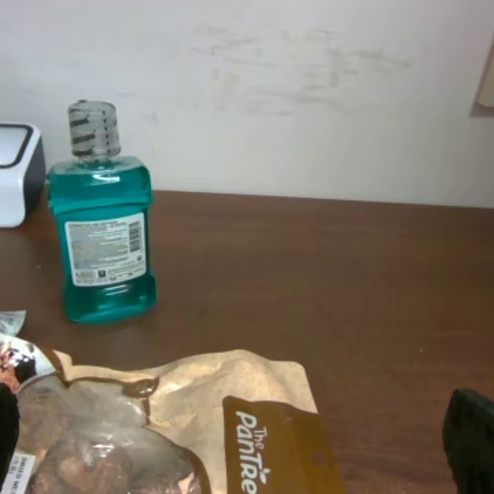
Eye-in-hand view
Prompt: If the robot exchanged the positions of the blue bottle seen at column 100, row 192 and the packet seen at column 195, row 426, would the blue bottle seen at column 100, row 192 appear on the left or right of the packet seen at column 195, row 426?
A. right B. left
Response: A

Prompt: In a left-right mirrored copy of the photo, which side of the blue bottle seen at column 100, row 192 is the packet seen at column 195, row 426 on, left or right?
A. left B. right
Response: A

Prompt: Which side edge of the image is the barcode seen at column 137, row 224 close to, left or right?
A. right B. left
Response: B

